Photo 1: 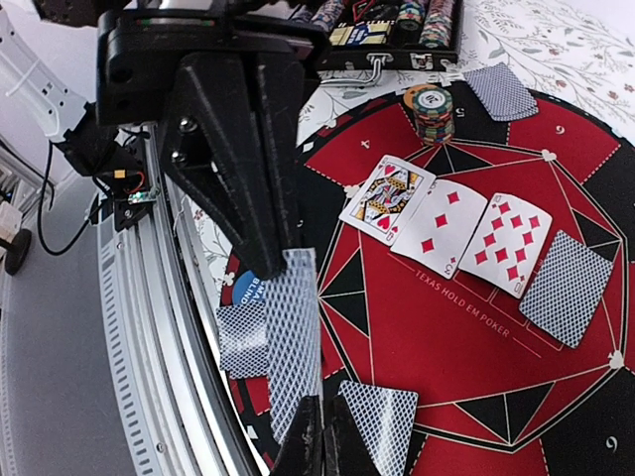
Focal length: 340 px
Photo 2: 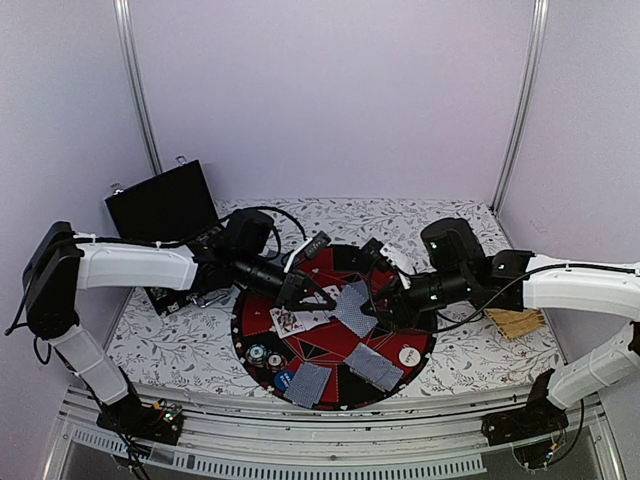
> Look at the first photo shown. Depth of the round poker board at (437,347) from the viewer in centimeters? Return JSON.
{"estimate_cm": 24.2}
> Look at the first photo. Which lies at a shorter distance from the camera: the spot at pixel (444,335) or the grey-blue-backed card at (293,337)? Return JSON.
{"estimate": "grey-blue-backed card at (293,337)"}
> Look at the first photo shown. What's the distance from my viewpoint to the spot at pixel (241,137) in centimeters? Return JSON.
{"estimate_cm": 10.5}
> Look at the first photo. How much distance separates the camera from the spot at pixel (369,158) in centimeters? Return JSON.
{"estimate_cm": 34.5}
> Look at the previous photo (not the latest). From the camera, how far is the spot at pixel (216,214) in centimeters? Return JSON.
{"estimate_cm": 12.8}
